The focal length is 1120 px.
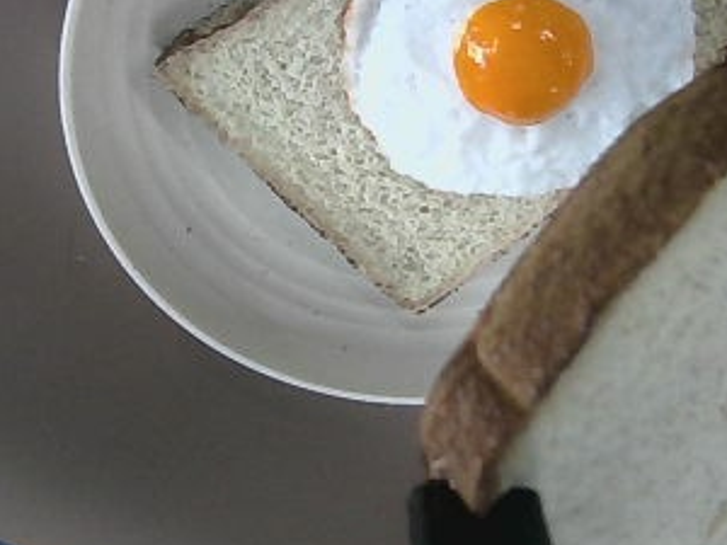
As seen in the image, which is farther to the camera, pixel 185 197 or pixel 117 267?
pixel 117 267

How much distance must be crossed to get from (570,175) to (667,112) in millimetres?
136

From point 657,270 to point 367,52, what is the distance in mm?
143

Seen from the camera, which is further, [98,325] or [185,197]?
[98,325]

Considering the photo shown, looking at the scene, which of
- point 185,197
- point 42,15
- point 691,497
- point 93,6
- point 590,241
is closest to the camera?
point 590,241

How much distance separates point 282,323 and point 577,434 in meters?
0.190

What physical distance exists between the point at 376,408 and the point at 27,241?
127 mm

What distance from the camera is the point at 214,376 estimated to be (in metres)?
0.371

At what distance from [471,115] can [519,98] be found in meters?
0.014

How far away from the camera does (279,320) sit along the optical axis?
1.111 feet

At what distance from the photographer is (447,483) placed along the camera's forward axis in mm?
162

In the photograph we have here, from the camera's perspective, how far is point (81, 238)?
33.7 cm

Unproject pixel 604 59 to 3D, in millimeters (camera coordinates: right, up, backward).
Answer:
(61, 54, -280)

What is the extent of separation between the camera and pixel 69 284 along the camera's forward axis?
347mm

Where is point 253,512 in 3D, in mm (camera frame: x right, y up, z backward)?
(-39, -84, -409)

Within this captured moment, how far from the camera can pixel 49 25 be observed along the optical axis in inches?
11.70

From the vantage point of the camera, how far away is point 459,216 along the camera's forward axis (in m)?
0.315

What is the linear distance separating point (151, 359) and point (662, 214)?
240mm

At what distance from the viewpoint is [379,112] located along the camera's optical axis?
289 mm

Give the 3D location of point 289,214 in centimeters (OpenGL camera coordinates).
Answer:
(-2.2, 1.7, -33.0)

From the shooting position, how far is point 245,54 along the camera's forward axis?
0.936 feet

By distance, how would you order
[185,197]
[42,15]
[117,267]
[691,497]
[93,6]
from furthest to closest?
[117,267]
[185,197]
[42,15]
[93,6]
[691,497]

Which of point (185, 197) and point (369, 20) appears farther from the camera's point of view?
point (185, 197)
